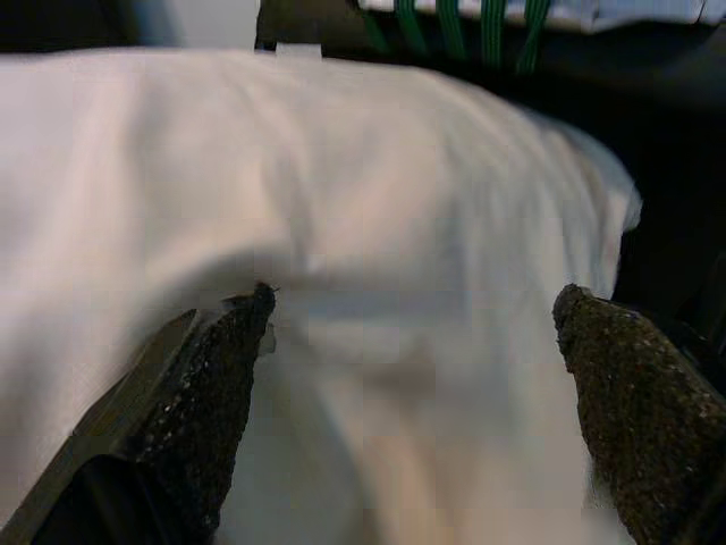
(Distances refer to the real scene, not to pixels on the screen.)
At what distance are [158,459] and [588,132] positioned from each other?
39.1 centimetres

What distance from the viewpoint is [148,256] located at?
0.314ft

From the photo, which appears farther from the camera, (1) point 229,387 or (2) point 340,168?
(2) point 340,168

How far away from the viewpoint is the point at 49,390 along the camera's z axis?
0.085 meters

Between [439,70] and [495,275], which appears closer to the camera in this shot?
[495,275]

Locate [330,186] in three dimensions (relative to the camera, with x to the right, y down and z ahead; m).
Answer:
(-0.010, -0.026, 0.147)

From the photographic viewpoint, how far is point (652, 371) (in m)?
0.072

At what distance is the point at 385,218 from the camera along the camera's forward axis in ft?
0.480

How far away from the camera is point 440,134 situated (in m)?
0.220

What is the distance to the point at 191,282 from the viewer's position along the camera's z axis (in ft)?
0.307

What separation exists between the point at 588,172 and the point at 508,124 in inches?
3.21

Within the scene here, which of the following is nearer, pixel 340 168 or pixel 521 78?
pixel 340 168

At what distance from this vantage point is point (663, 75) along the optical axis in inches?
11.33

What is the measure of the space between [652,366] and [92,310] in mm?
98

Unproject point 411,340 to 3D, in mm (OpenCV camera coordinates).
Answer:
(15, 23, 144)

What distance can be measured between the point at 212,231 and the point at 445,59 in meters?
0.317

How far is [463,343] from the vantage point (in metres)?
0.156

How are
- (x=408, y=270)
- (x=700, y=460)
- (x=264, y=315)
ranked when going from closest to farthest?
(x=700, y=460)
(x=264, y=315)
(x=408, y=270)

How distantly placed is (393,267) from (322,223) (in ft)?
0.084

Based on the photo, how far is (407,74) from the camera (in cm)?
28.6

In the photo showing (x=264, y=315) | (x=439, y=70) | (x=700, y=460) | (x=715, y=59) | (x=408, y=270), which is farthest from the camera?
(x=439, y=70)

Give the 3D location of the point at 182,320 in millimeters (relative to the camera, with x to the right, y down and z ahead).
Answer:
(-32, 10, 82)

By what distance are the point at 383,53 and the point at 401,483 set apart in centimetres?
35.3
